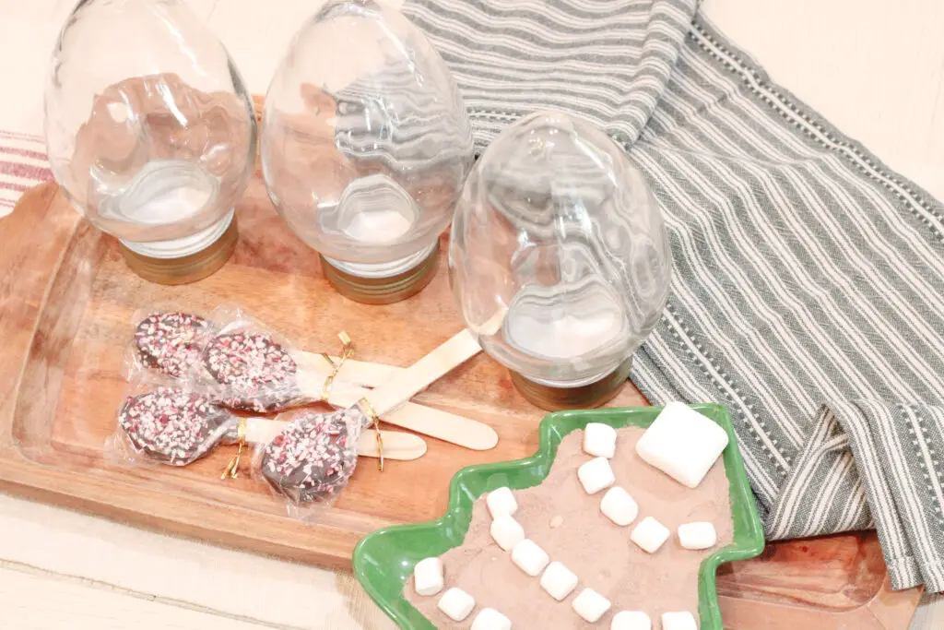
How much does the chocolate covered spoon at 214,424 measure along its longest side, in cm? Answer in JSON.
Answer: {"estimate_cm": 14.6}
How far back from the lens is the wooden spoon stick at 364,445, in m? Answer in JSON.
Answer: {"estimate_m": 0.746}
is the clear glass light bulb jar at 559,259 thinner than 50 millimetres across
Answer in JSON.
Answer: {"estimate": false}
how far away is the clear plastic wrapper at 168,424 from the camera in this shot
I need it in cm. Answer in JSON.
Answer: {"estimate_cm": 74.1}
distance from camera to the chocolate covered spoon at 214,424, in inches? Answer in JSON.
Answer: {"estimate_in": 29.3}
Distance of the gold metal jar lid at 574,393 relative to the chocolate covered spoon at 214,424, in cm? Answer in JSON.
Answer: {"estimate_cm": 17.2}
